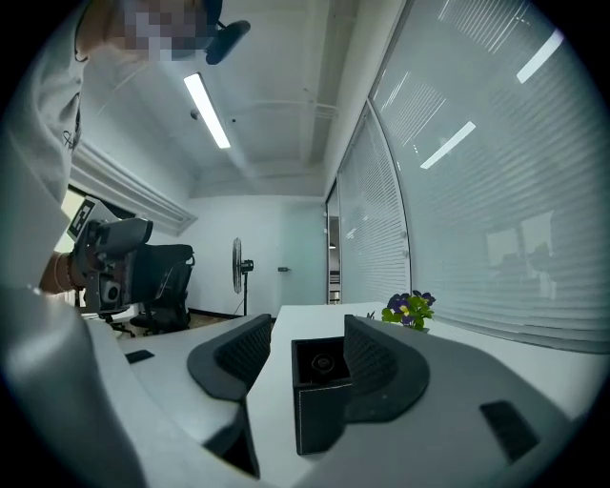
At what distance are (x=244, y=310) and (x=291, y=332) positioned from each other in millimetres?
1709

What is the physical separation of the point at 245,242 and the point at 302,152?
7.083ft

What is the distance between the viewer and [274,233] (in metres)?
2.636

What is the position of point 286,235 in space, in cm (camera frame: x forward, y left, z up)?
(264.2, 37.3, 15.8)

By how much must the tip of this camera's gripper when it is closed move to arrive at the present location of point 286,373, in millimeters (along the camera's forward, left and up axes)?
(129, 34, -210)

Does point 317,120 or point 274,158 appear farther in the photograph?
point 274,158

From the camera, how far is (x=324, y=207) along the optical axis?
2805 millimetres

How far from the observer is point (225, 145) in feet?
5.798

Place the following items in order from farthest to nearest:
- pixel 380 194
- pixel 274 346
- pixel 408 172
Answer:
pixel 380 194, pixel 408 172, pixel 274 346

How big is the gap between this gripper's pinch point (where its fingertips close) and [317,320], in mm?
529

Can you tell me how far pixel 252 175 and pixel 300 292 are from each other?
262.9 centimetres

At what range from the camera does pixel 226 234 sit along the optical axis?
2581 millimetres

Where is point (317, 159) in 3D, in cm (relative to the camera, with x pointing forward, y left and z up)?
(306.5, -26.2, 197.2)

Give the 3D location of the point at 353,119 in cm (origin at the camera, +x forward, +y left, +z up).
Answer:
(119.0, -48.5, 130.4)

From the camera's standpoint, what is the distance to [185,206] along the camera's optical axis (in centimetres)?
259.2

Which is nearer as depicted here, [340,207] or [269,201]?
[340,207]

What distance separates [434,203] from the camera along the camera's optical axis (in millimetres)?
468

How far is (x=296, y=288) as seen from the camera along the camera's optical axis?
2491 millimetres

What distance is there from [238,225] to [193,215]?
1.051 metres

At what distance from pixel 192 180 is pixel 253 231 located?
211.5cm

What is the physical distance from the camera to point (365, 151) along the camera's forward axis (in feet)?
3.534

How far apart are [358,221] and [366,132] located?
0.814 metres

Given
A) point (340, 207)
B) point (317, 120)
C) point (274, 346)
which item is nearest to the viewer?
point (274, 346)

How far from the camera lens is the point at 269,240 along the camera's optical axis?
2606 mm

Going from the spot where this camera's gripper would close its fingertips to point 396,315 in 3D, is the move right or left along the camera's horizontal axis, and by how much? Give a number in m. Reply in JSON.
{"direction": "right", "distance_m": 0.203}

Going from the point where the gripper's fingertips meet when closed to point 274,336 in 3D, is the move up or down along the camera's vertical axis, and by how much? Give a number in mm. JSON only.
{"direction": "down", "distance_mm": 239}

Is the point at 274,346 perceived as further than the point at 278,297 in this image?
No
